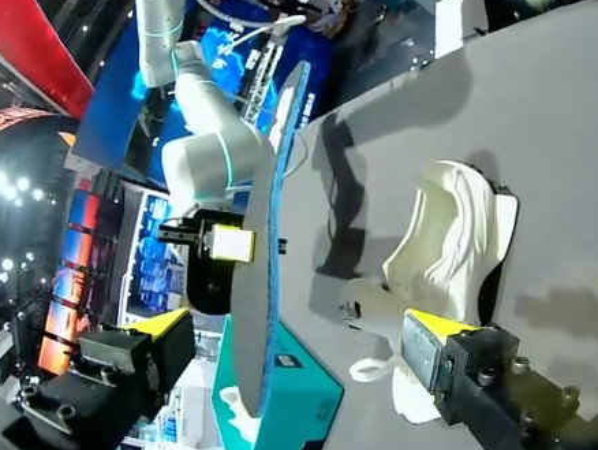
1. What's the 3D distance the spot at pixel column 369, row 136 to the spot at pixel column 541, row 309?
47.5 cm
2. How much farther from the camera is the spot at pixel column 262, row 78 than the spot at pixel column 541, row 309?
219.1 cm
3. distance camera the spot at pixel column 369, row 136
57.8 cm
